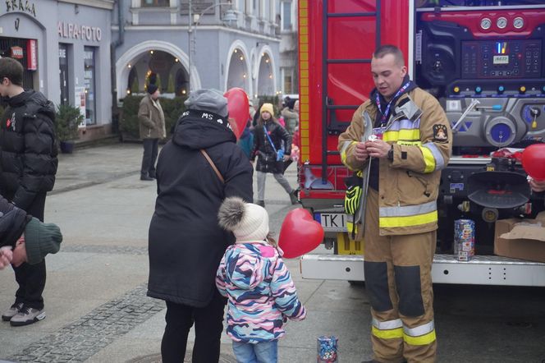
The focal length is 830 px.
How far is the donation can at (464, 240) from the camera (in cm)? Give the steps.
Endpoints: (464, 219), (463, 261)
True span ≈ 27.3 cm
Span in pixels = √((464 - 463)² + (261 - 219)²) = 42 px
Depth = focal length · true span / span in pixels = 830 · 27.3 / 42 = 539.5 cm
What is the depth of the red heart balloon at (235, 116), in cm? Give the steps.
Endpoints: (231, 88), (239, 139)
True span ≈ 35.5 cm
Span in pixels = √((239 - 231)² + (139 - 88)²) = 52 px
Depth = focal length · true span / span in pixels = 830 · 35.5 / 52 = 566.6 cm
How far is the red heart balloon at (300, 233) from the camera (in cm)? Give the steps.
Endpoints: (298, 208), (298, 257)
True span ≈ 28.6 cm
Span in pixels = 257 - 208 = 49 px
Depth = focal length · true span / span in pixels = 830 · 28.6 / 49 = 484.4 cm
